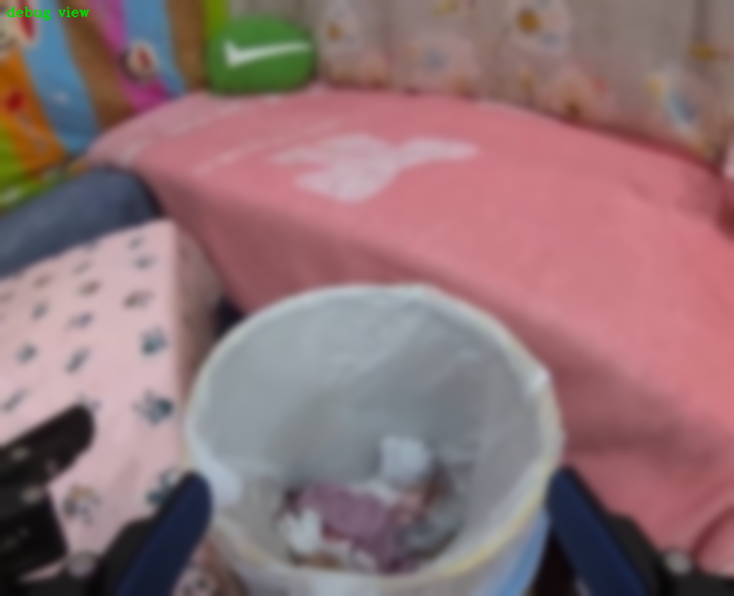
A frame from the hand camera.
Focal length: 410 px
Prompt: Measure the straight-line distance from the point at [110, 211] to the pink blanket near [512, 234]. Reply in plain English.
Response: Just about 0.771 m.

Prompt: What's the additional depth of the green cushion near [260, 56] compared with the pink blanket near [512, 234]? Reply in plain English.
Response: That's about 0.726 m.

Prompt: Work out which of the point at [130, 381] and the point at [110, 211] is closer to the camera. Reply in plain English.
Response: The point at [130, 381] is closer to the camera.

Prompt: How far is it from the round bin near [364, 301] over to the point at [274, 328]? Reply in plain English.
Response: 0.078 m or so.

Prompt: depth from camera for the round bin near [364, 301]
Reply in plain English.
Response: I'd say 0.350 m.

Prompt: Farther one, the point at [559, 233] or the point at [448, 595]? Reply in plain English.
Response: the point at [559, 233]

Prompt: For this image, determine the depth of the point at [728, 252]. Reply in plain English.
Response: I'd say 0.355 m.

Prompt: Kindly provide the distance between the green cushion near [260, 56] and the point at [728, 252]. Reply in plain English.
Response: 1.258 m or so.

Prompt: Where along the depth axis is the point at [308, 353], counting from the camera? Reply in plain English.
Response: Depth: 0.366 m.

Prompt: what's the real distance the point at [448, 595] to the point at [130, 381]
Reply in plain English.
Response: 0.278 m

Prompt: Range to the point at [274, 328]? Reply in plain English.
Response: The camera is 0.332 m from the point at [274, 328].

